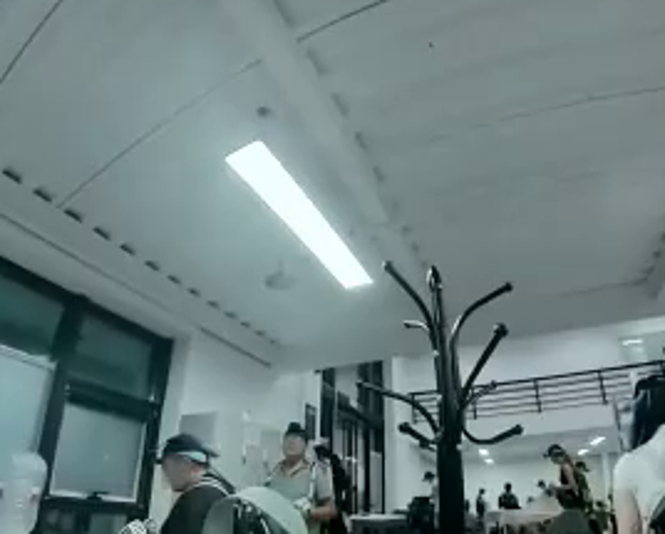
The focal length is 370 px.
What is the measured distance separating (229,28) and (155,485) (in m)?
3.095

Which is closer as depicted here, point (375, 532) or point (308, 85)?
point (308, 85)

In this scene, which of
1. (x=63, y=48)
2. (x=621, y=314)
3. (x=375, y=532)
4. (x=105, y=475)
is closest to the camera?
(x=63, y=48)

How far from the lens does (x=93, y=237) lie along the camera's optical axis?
244.6cm

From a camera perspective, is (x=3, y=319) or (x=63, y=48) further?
(x=3, y=319)

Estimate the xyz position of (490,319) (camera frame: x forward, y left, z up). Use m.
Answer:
(3.327, -1.459, -0.438)

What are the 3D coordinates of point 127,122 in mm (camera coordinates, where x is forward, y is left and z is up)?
(1777, 1015, 775)

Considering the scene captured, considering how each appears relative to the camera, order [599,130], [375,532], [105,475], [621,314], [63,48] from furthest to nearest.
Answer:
[375,532] > [621,314] > [105,475] > [599,130] > [63,48]

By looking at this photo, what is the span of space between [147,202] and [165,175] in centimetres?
29.0

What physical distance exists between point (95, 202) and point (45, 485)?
1956mm

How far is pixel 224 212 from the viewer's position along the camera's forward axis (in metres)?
2.359

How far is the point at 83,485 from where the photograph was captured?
6.805 feet

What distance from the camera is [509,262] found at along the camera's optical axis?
2729 millimetres

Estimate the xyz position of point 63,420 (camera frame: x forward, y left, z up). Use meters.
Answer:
(2.137, 1.942, -1.012)

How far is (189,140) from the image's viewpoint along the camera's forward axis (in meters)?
1.895

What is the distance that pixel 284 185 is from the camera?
1680 millimetres

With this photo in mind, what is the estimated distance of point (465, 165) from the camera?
2.054 meters

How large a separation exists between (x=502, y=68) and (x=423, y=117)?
0.428m

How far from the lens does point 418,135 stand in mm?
1919

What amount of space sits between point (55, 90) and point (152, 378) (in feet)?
7.801

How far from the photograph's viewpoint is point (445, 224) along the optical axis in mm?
2454

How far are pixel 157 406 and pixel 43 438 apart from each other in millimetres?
1048

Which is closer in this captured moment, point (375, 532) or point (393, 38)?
point (393, 38)
